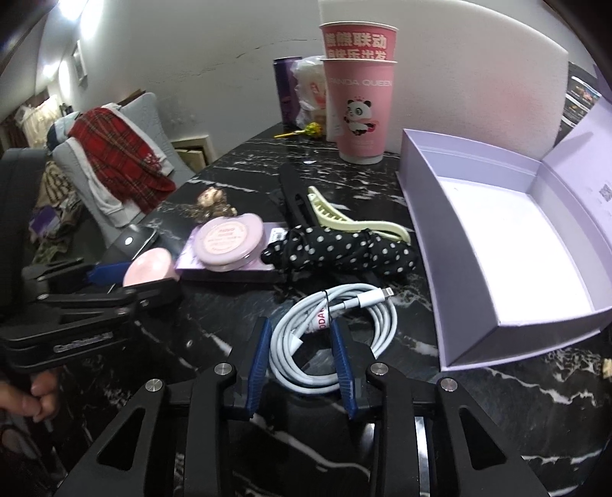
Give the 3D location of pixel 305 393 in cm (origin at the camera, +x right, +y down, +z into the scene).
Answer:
(0.2, 6.9, 10.9)

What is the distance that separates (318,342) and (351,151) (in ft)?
0.741

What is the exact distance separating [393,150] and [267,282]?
0.839 ft

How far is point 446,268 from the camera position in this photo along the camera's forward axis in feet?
0.396

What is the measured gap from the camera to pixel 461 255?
0.102 metres

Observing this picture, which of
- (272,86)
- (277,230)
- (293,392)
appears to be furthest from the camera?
(272,86)

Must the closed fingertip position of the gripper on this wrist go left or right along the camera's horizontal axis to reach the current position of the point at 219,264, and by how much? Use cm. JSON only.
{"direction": "left", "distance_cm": 5.6}

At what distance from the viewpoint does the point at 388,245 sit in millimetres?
140

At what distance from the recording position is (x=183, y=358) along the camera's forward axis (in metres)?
0.132

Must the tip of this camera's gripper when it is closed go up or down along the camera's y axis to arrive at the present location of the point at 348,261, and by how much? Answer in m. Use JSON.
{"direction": "up", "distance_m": 0.036}

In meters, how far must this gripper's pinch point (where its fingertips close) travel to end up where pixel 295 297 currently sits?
0.030

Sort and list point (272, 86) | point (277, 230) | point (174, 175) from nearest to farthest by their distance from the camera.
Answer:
point (277, 230) < point (272, 86) < point (174, 175)

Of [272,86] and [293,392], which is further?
[272,86]

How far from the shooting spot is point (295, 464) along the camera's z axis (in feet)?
0.286

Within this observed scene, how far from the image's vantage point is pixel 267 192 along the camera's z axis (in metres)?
0.246

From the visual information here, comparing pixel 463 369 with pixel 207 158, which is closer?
pixel 463 369

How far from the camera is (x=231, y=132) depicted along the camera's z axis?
0.704 m

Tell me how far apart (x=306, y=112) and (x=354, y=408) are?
0.400m

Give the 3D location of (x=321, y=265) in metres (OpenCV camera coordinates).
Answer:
(0.012, 0.003, 0.141)

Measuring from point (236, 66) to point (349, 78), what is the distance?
1.810 feet

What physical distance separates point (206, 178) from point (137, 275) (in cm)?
19.1

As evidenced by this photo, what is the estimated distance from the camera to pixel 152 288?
0.137m

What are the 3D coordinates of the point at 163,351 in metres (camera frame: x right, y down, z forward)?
(-0.097, 0.064, 0.136)

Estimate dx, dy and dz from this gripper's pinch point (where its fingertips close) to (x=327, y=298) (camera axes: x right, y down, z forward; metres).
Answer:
(0.013, -0.017, -0.003)

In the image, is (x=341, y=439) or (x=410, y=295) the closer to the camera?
(x=341, y=439)

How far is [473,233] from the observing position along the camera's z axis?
0.171 meters
